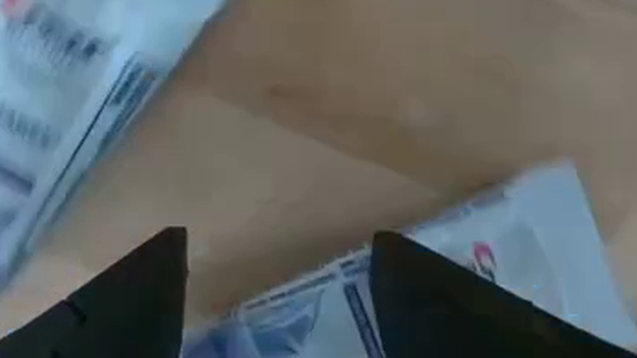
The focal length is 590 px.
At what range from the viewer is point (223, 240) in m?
0.122

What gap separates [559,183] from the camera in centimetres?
11.6

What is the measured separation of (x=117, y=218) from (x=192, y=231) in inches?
0.61

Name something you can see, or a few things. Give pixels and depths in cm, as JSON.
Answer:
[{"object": "small white tube", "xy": [300, 349], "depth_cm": 11.8}]

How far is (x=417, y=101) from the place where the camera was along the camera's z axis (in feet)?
0.360

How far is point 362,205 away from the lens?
120 mm

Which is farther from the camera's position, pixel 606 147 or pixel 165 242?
pixel 606 147

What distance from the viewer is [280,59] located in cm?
10.3

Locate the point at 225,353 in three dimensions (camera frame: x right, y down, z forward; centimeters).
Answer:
(-1.9, 3.5, 12.1)

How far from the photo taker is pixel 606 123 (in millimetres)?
115

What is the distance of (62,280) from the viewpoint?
0.408 ft

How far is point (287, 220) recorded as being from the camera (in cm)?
12.1

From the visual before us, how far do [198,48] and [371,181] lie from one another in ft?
0.138

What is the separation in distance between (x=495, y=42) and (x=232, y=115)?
0.047 m

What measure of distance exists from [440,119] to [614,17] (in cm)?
3.2

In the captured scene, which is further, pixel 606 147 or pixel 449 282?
pixel 606 147

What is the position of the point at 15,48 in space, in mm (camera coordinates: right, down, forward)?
(-48, -21, 88)
